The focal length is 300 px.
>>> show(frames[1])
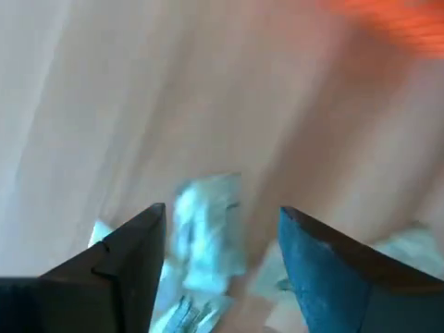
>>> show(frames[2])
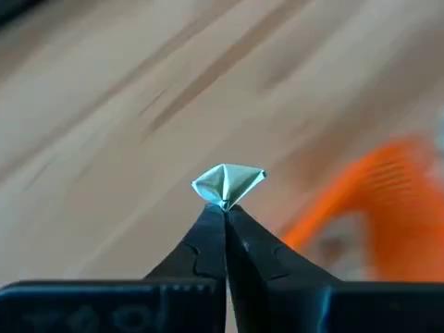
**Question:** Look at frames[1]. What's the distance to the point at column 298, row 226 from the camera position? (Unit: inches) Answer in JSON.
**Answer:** {"estimate_in": 3.6}

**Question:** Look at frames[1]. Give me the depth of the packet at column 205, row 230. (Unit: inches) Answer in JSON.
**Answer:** {"estimate_in": 6.6}

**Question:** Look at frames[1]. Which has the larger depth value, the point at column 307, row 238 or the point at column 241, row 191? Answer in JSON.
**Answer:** {"estimate": "point at column 241, row 191"}

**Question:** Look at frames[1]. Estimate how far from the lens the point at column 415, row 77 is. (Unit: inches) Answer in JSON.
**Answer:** {"estimate_in": 6.3}

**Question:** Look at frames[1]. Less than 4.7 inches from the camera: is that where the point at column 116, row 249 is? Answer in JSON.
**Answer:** {"estimate": true}

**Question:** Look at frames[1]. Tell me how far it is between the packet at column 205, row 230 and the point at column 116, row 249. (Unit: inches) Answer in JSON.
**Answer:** {"estimate_in": 4.0}

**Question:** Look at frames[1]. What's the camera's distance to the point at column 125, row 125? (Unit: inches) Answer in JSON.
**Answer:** {"estimate_in": 6.5}

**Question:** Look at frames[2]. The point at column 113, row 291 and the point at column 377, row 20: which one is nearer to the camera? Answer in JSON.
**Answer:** {"estimate": "point at column 113, row 291"}

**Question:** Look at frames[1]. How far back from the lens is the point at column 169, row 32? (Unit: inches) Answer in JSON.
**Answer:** {"estimate_in": 6.1}

